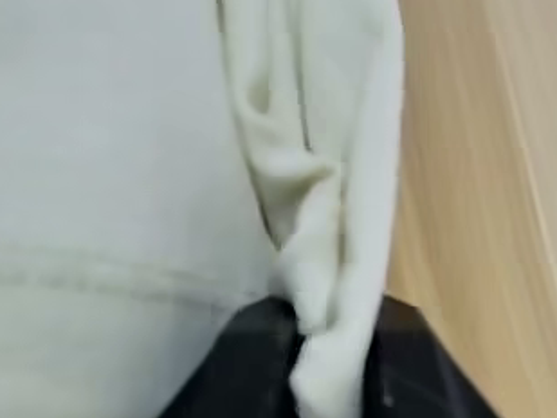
- farther item, the spot at (119, 386) vs the spot at (267, 51): spot at (267, 51)
- lens-to-spot at (327, 38) distance (inches): 4
- depth at the spot at (363, 314) (inches): 3
- the spot at (269, 163) or the spot at (63, 305) in front: spot at (63, 305)
- the spot at (186, 240) depth value (inches): 3
